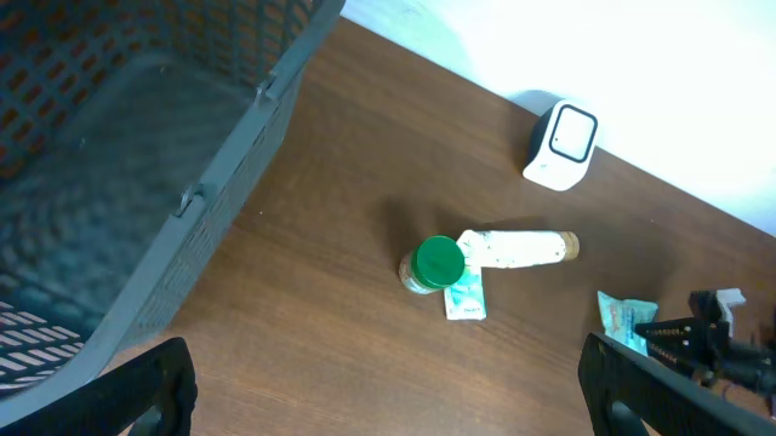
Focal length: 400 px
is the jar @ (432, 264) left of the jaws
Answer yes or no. No
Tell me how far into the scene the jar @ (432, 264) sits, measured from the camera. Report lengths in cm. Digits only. 50.1
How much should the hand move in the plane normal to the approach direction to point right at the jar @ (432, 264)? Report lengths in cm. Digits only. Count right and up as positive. 5.3, -20.0
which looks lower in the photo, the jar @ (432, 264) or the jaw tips The jaw tips
